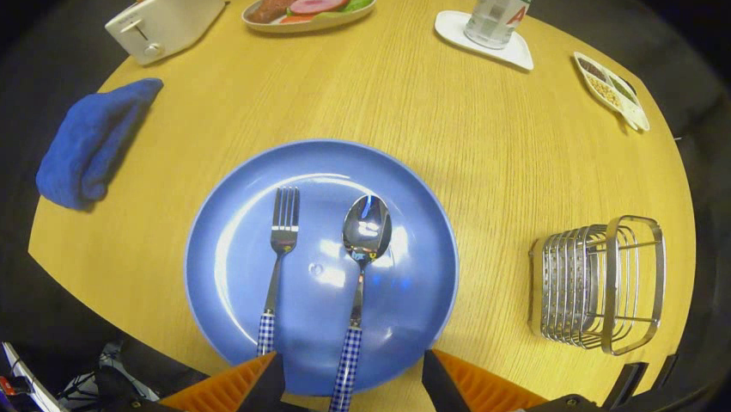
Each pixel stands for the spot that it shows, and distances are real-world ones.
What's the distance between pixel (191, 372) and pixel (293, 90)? 698 millimetres.
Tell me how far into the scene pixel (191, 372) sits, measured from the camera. 459 millimetres.
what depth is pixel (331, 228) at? 223 millimetres.
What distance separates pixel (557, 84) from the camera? 301 millimetres.
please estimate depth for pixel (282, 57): 294 millimetres.
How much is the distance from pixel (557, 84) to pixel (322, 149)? 359 millimetres.
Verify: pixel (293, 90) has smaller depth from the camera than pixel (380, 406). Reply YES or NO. NO.
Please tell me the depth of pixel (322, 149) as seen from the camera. 220 millimetres.
